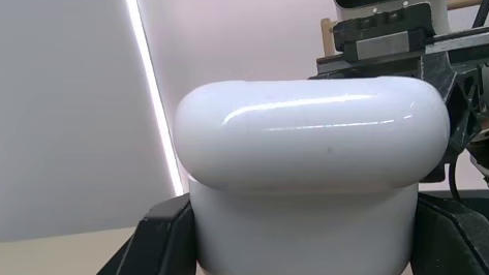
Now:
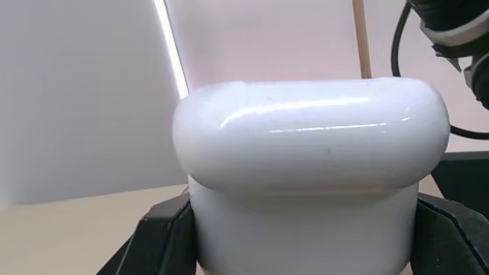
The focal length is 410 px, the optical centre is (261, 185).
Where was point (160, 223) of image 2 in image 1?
on the gripper
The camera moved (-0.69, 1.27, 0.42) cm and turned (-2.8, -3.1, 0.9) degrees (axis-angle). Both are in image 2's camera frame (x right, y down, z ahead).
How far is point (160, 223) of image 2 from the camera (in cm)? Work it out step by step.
In image 1: it moves with the camera, so can't triangulate
Depth by eye ~ 7.9 cm
